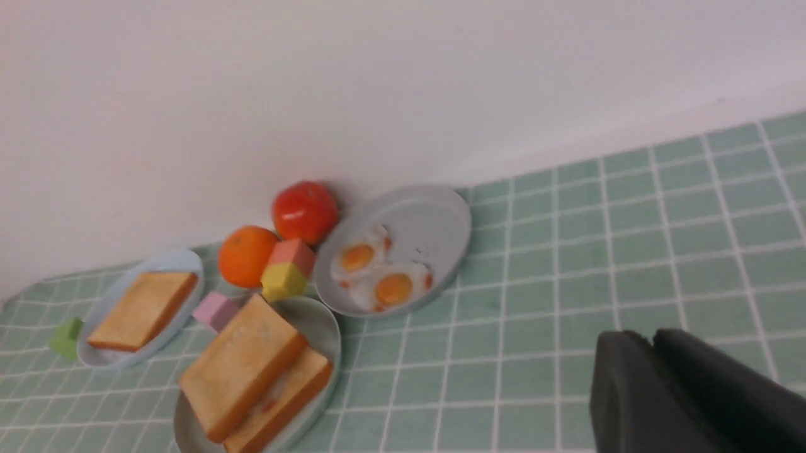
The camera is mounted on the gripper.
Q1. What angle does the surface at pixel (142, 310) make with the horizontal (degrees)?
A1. 1

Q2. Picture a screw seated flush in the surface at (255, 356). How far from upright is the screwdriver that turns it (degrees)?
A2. 10

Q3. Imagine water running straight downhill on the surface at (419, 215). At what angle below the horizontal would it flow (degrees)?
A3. 2

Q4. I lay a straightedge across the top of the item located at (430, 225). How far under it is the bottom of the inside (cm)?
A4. 1.4

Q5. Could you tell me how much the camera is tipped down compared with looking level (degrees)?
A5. 37

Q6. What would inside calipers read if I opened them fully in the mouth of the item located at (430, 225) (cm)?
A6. 17.4

